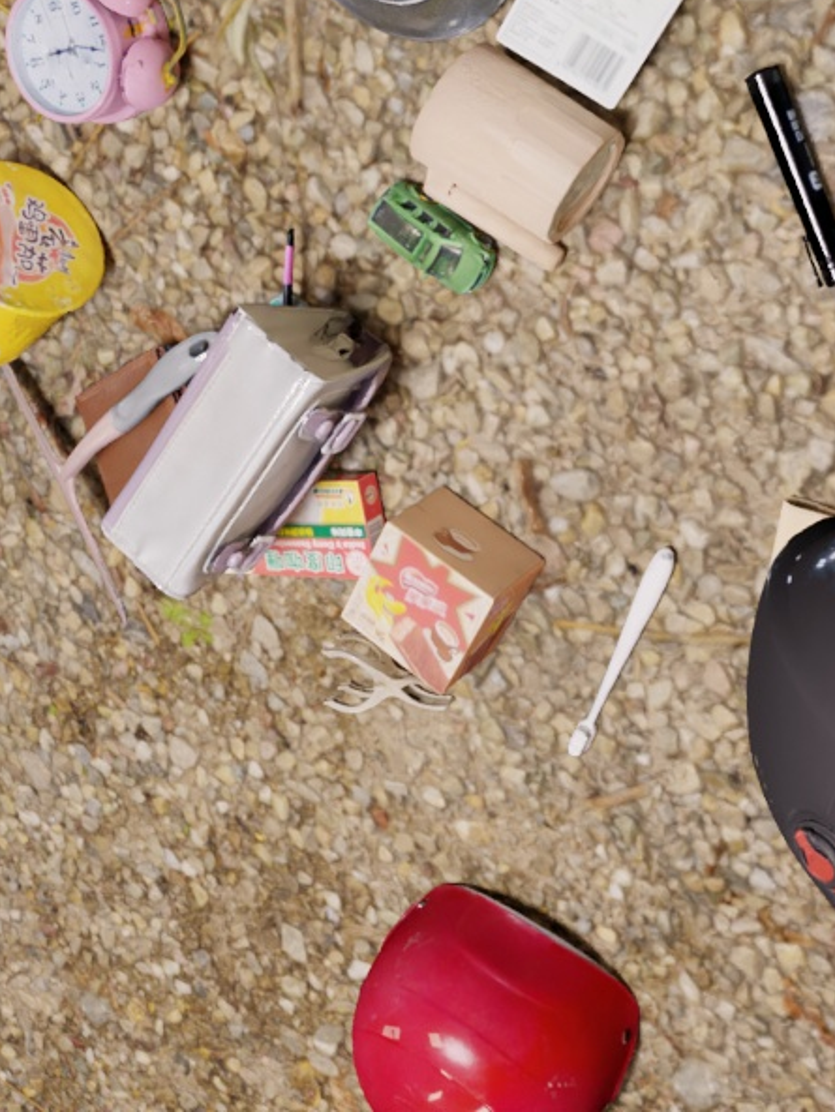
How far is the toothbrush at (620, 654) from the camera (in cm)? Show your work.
Opposite edges: (670, 547), (573, 756)
Real span across the view ≈ 15.6 cm
Apparent span = √((670 − 573)² + (756 − 547)²) = 230 px
Focal length ≈ 1720 px
Depth = focal length × real span / apparent span = 1720 × 15.6 / 230 = 116.7 cm
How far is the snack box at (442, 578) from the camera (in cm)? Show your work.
Opposite edges: (490, 518), (389, 657)
Real span across the view ≈ 11.9 cm
Apparent span = √((490 − 389)² + (657 − 518)²) = 172 px
Depth = focal length × real span / apparent span = 1720 × 11.9 / 172 = 119.0 cm
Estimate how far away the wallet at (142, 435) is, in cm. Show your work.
Opposite edges: (178, 386), (102, 502)
Real span across the view ≈ 10.8 cm
Apparent span = √((178 − 102)² + (502 − 386)²) = 139 px
Depth = focal length × real span / apparent span = 1720 × 10.8 / 139 = 133.6 cm
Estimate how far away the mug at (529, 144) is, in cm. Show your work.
Opposite edges: (428, 95), (593, 203)
Real span across the view ≈ 12.2 cm
Apparent span = √((593 − 428)² + (203 − 95)²) = 197 px
Depth = focal length × real span / apparent span = 1720 × 12.2 / 197 = 106.5 cm
